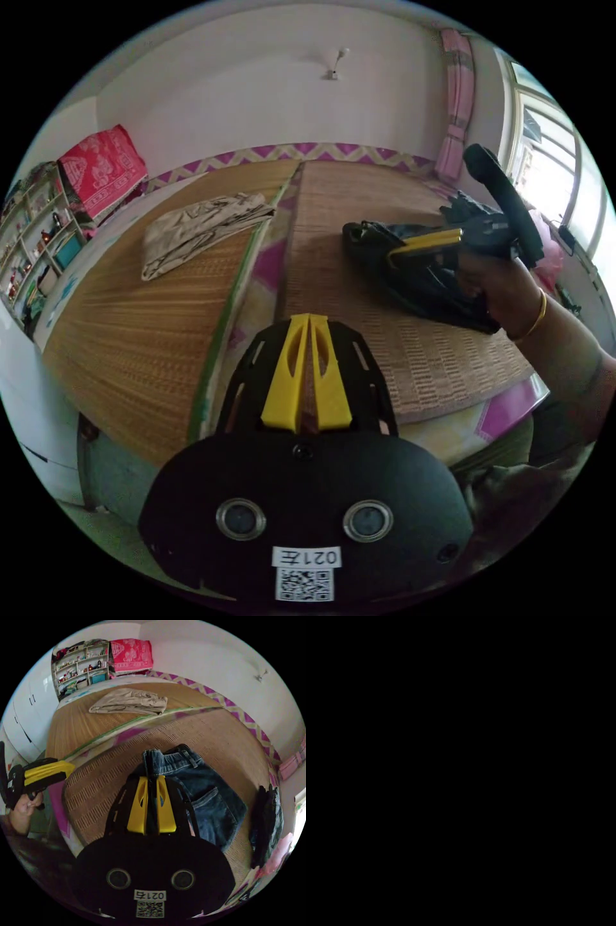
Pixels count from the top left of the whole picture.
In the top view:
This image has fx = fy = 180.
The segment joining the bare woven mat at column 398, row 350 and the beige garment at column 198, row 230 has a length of 0.498 metres.
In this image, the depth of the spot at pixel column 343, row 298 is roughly 0.316 metres.
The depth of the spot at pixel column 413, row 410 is 0.205 metres.
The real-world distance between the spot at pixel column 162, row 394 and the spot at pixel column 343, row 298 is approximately 0.341 metres.
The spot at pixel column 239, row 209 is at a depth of 0.433 metres.
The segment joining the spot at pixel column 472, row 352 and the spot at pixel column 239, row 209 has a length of 0.642 metres.
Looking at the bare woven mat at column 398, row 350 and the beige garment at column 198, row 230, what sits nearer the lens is the bare woven mat.
